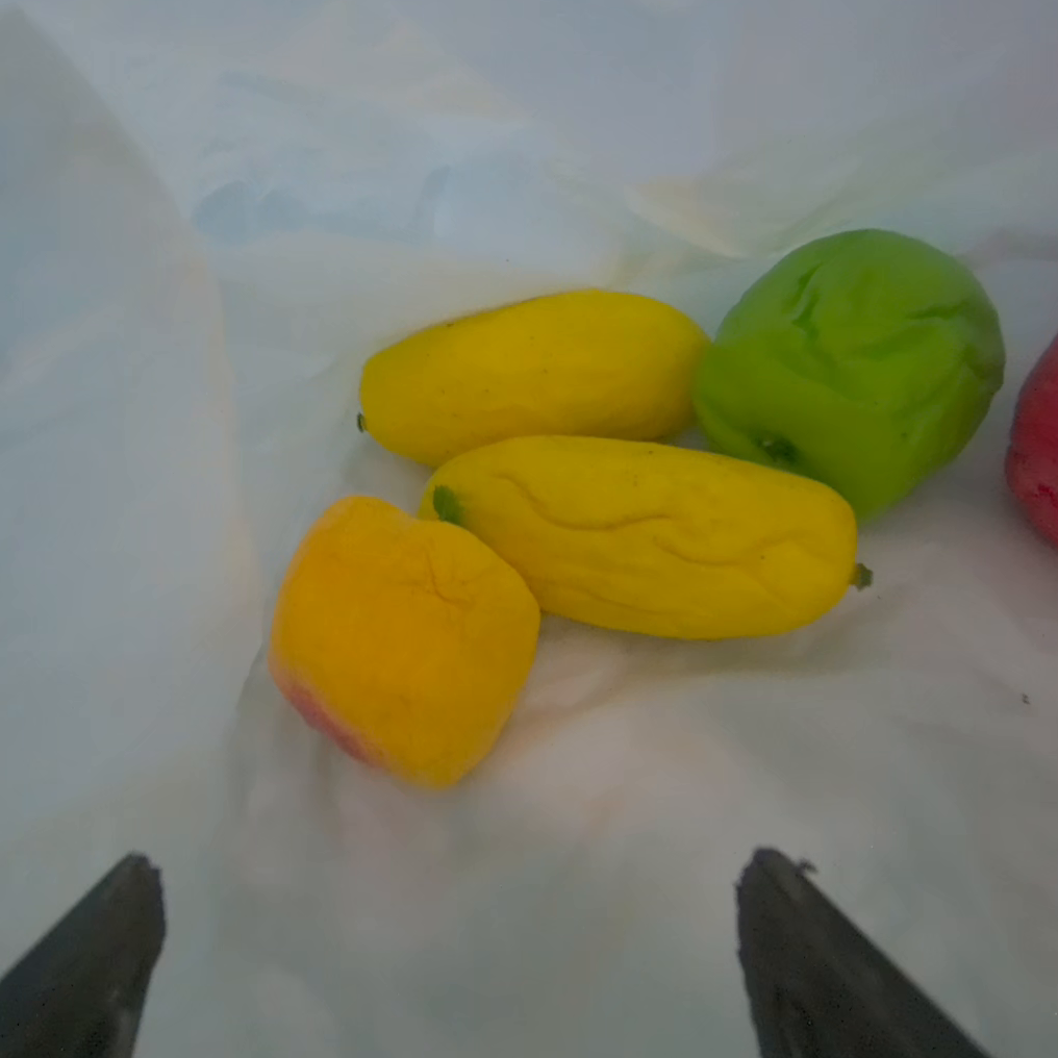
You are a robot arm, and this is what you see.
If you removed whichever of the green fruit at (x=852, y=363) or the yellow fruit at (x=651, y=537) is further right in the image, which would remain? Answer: The yellow fruit
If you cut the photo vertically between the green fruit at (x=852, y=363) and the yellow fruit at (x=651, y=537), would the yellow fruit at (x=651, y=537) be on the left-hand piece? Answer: Yes
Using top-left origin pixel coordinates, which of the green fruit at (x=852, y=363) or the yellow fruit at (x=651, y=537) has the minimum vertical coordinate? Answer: The green fruit
